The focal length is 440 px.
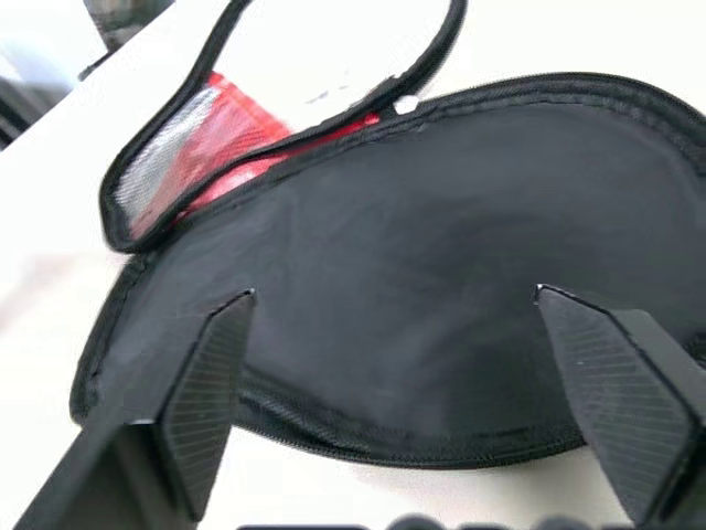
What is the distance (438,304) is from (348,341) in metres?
0.038

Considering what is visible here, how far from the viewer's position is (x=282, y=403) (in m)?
0.162

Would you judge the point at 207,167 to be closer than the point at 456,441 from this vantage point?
No

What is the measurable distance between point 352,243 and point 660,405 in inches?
5.70

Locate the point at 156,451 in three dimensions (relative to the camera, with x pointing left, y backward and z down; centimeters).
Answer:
(2.7, -6.1, 2.6)

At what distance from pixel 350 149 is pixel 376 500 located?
171 millimetres

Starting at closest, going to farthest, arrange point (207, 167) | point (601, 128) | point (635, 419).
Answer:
point (635, 419) → point (601, 128) → point (207, 167)

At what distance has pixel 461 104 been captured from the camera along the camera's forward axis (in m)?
0.220

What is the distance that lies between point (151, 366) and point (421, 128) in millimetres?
191

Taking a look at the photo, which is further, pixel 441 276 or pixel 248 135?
pixel 248 135

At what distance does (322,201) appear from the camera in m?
0.223

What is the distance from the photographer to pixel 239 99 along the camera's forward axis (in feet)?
1.021

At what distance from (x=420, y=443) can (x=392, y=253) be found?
0.258 ft

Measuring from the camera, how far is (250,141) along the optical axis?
28.3 centimetres

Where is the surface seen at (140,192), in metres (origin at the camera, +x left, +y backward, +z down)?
(0.143, -0.300, -0.050)

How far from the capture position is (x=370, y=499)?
13.5 cm

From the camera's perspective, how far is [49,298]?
0.913ft

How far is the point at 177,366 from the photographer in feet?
0.221

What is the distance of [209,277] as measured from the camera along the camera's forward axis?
0.745 ft

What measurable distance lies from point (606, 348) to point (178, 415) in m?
0.074

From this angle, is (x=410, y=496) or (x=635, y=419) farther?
(x=410, y=496)

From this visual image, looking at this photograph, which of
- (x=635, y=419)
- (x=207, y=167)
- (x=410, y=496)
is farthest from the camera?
(x=207, y=167)

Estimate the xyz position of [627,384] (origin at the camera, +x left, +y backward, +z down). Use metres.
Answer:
(-0.047, -0.072, 0.020)
